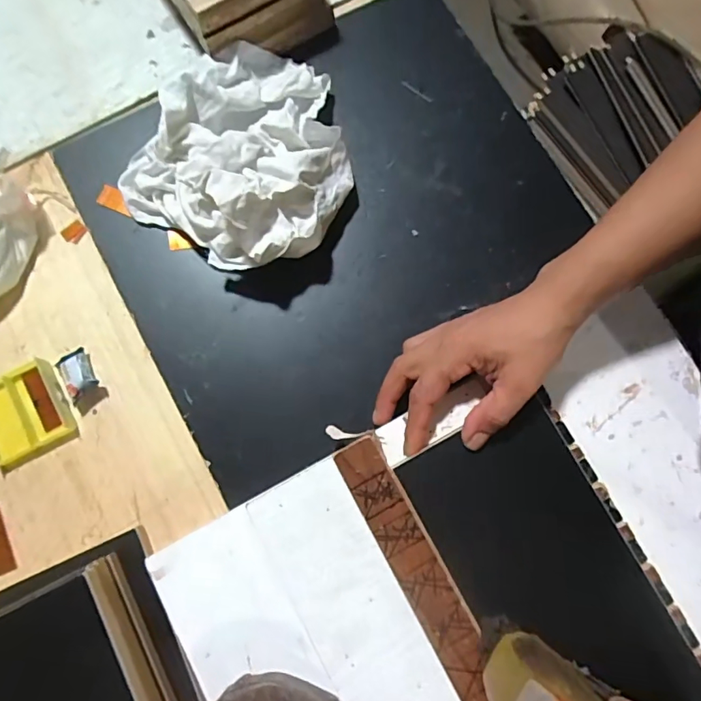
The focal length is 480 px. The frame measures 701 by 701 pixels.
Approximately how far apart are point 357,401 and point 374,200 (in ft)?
0.565

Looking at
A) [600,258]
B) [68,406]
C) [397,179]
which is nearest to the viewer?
[600,258]

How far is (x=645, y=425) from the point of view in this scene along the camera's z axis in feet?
1.197

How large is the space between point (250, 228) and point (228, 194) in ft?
0.099

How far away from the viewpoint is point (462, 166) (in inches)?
16.46

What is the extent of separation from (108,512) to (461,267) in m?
0.343

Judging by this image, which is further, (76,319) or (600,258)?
(76,319)

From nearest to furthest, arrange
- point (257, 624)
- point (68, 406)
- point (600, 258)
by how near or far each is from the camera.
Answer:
1. point (600, 258)
2. point (257, 624)
3. point (68, 406)

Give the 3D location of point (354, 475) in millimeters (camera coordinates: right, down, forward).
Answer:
(3, 85, 324)

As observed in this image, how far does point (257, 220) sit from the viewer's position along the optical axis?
35.0cm

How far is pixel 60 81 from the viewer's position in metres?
0.418

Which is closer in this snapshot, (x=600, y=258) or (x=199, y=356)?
(x=600, y=258)

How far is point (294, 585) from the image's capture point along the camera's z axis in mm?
334

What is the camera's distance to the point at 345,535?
33.3 cm

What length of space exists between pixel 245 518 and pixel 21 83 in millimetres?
418

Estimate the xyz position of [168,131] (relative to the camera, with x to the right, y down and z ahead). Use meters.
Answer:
(-0.142, -0.171, 0.374)

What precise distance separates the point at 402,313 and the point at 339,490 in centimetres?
14.9

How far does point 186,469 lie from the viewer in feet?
1.227

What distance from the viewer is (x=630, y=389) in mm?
370

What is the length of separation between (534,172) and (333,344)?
0.753ft

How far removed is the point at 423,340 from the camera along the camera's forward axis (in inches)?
14.34

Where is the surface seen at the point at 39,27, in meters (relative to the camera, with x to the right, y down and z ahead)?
(-0.278, -0.289, 0.428)

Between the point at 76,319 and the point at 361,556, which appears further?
the point at 76,319
